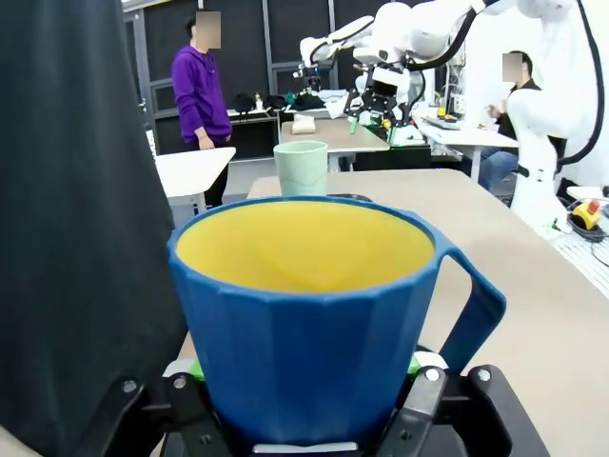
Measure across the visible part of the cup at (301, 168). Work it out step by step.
Real span ≈ 7.9 cm
Edges: (277, 168), (327, 168)
Apparent span = 327 - 277 = 50 px
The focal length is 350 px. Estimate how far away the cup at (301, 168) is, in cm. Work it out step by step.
Distance from the camera = focal length × real span / apparent span = 350 × 7.9 / 50 = 55.3 cm
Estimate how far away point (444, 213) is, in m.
0.663
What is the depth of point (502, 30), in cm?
316.2
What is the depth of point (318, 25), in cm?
406.7
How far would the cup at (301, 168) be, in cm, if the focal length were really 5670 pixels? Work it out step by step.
Distance from the camera = focal length × real span / apparent span = 5670 × 7.9 / 50 = 895.9 cm
